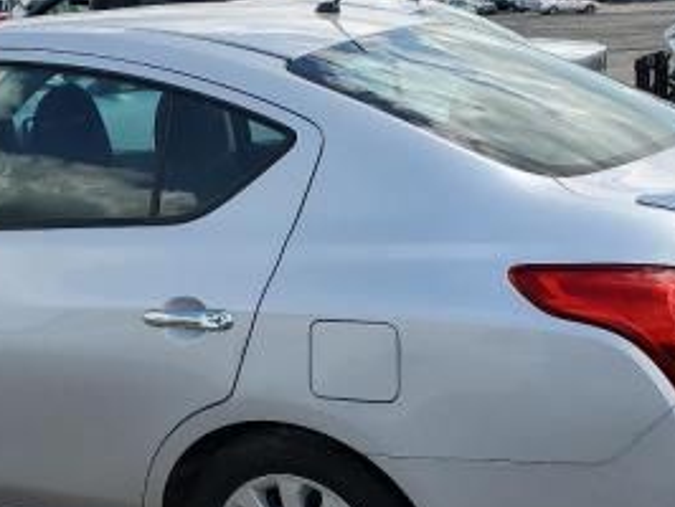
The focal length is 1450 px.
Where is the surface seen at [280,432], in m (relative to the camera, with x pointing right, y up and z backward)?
(-0.13, -0.41, -3.30)

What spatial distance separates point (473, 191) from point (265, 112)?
56cm

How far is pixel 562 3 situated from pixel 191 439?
6796 cm

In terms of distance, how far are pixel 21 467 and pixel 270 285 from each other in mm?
951

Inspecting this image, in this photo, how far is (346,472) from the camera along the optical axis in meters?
3.22

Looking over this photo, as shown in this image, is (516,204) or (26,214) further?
(26,214)

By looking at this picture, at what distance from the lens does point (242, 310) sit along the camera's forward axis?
3.29 meters

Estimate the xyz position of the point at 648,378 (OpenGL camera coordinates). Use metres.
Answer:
(0.62, -0.25, -2.94)

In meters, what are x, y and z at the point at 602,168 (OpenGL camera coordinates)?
(0.61, 0.20, -3.45)

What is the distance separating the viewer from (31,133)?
151 inches

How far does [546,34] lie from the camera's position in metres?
47.0

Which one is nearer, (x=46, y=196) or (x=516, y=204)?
(x=516, y=204)

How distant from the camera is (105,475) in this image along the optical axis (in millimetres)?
3602

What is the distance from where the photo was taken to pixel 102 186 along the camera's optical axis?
3.66m

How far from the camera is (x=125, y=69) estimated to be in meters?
3.69

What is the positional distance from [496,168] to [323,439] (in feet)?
2.35

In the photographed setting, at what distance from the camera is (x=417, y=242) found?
10.4 ft

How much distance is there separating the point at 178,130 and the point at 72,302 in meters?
0.50

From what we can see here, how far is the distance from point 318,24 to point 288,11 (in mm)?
259

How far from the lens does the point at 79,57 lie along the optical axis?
378 centimetres
